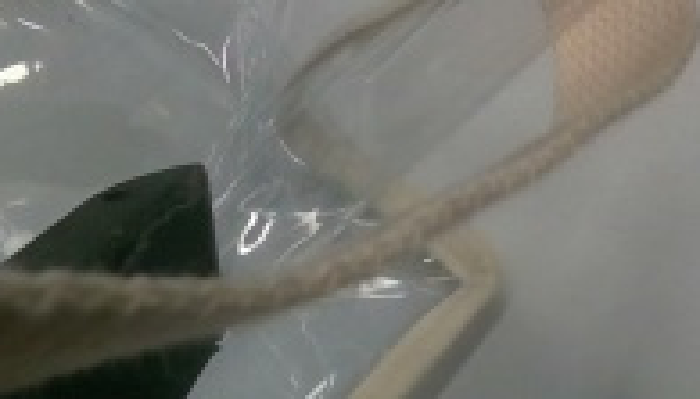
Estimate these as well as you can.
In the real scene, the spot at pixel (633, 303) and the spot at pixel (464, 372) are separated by 46 mm, point to point.
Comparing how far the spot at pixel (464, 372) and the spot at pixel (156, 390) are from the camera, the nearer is the spot at pixel (156, 390).
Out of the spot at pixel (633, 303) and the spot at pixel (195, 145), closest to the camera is the spot at pixel (633, 303).
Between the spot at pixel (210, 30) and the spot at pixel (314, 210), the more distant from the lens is the spot at pixel (210, 30).
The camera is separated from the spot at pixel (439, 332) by 173 mm.
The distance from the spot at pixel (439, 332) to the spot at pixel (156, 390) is 98 mm.
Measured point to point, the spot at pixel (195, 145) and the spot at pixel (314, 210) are 44 mm apart.
